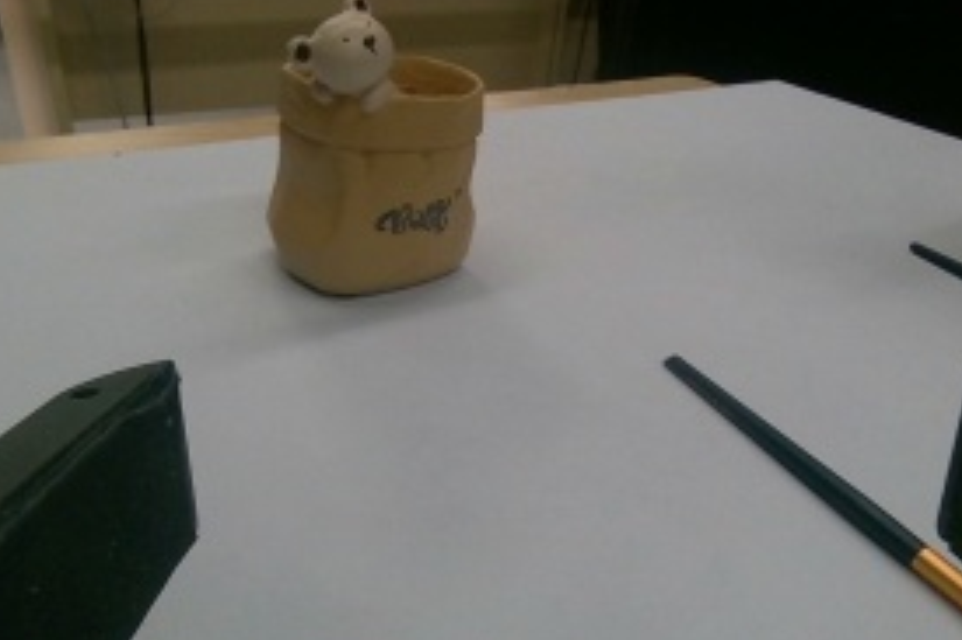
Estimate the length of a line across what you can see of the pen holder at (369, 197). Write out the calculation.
Physical span ≈ 7.4 cm
Edge pixels: (276, 168), (468, 182)
Span in the image = √((468 − 276)² + (182 − 168)²) = 193 px
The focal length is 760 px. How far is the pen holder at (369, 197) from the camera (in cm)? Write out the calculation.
Distance = focal length × physical span / span in the image = 760 × 7.4 / 193 = 29.1 cm
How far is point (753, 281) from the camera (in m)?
0.352
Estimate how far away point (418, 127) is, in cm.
27.0
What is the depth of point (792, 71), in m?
1.262
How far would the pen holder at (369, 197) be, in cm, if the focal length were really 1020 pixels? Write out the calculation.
Distance = focal length × physical span / span in the image = 1020 × 7.4 / 193 = 39.1 cm
